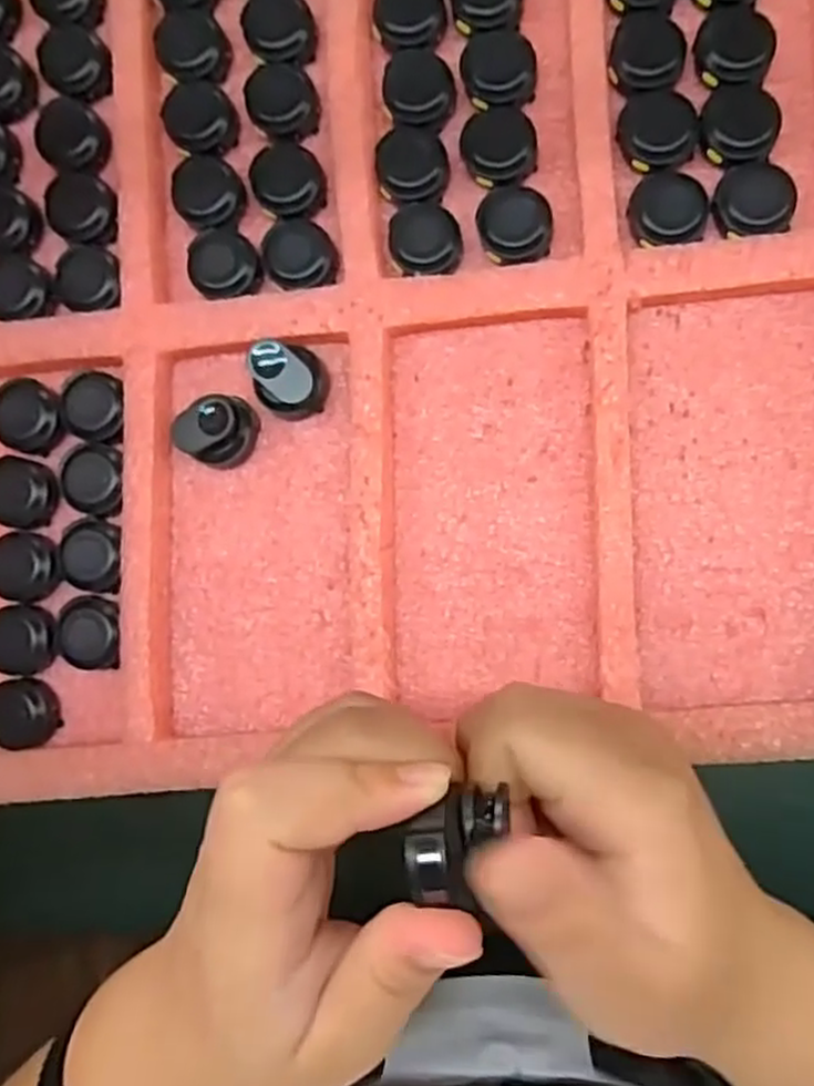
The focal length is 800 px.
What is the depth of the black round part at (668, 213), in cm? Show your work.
Opposite edges: (627, 208), (710, 208)
Actual size ≈ 3.2 cm
Apparent size = 710 − 627 = 83 px
Distance from the camera = focal length × actual size ÷ apparent size = 800 × 3.2 ÷ 83 = 30.8 cm
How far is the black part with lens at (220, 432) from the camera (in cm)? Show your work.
Opposite edges: (170, 431), (259, 431)
Actual size ≈ 3.6 cm
Apparent size = 259 − 170 = 89 px
Distance from the camera = focal length × actual size ÷ apparent size = 800 × 3.6 ÷ 89 = 32.4 cm
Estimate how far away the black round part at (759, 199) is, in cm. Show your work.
Opposite edges: (712, 199), (797, 199)
Actual size ≈ 3.3 cm
Apparent size = 797 − 712 = 85 px
Distance from the camera = focal length × actual size ÷ apparent size = 800 × 3.3 ÷ 85 = 31.1 cm
